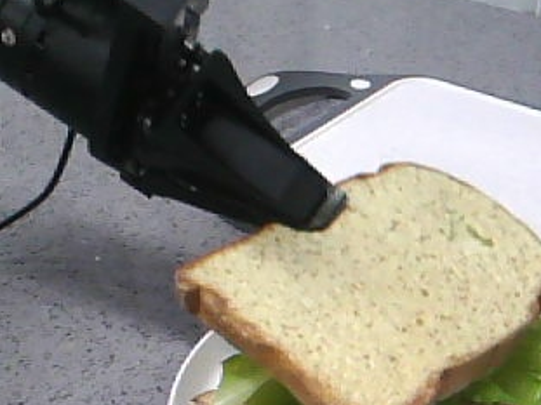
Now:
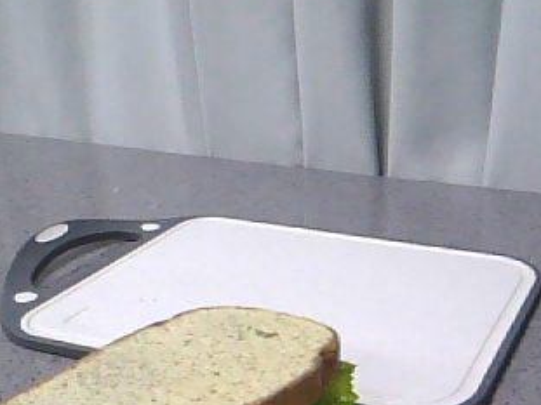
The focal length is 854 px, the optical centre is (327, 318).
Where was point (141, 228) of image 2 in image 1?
[350, 85]
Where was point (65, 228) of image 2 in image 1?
[274, 80]
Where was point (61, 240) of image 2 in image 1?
[270, 95]
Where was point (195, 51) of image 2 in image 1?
out of view
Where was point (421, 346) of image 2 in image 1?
out of view
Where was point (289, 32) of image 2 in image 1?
out of view
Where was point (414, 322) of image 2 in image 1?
out of view
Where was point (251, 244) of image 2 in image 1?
[467, 121]
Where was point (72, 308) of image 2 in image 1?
hidden
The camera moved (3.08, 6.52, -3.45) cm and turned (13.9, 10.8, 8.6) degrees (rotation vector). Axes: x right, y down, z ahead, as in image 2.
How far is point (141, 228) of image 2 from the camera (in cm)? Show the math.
In image 1: (350, 85)
Lens distortion: small
Corrected for the turn = (350, 85) rotated by (-13.9, -10.8, -8.6) degrees = (170, 307)
Parallax in y = 307 - 228 = 79 px
Pixels from centre = 307 - 318 = -11 px
Depth = (focal length * move down - pixels from centre * move ahead) / parallax = (854 * 6.52 - (-11) * (-3.45)) / 79 = (5568.08 - 37.95) / 79 = 5530.13 / 79 = 70.0 cm
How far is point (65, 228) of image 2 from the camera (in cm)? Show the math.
In image 1: (274, 80)
Lens distortion: small
Corrected for the turn = (274, 80) rotated by (-13.9, -10.8, -8.6) degrees = (93, 311)
Parallax in y = 311 - 228 = 83 px
Pixels from centre = 311 - 318 = -7 px
Depth = (focal length * move down - pixels from centre * move ahead) / parallax = (854 * 6.52 - (-7) * (-3.45)) / 83 = (5568.08 - 24.15) / 83 = 5543.93 / 83 = 66.8 cm
